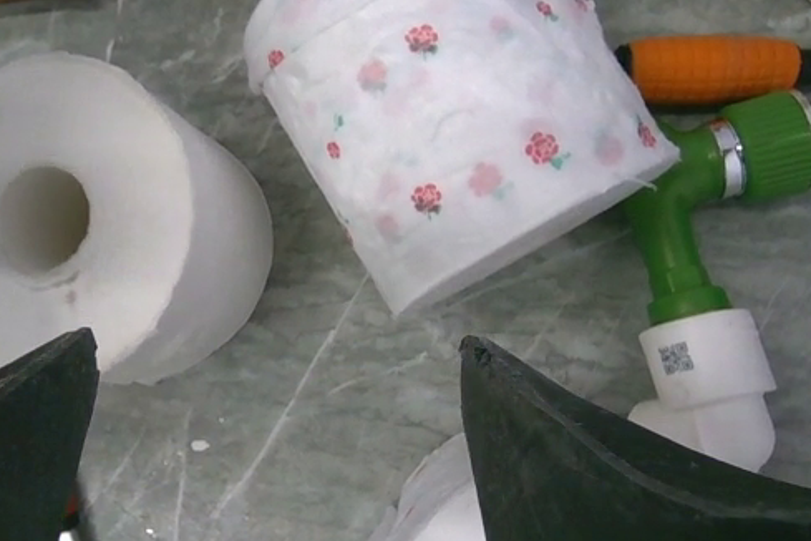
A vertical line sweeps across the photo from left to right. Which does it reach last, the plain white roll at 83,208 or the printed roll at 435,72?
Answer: The printed roll
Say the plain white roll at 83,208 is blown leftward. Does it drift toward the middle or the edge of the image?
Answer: The edge
